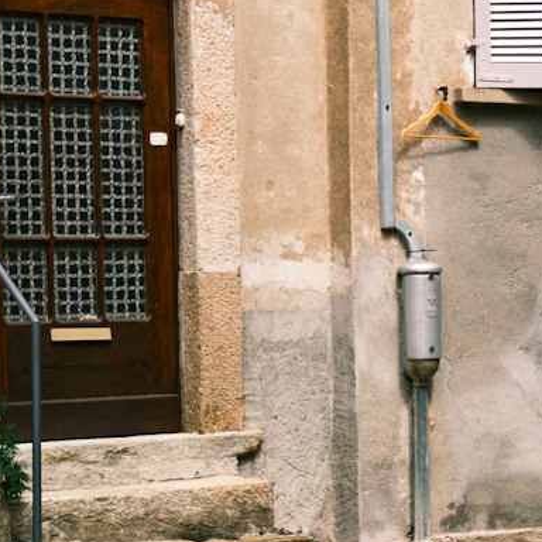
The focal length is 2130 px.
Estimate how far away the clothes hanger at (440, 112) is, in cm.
928.1
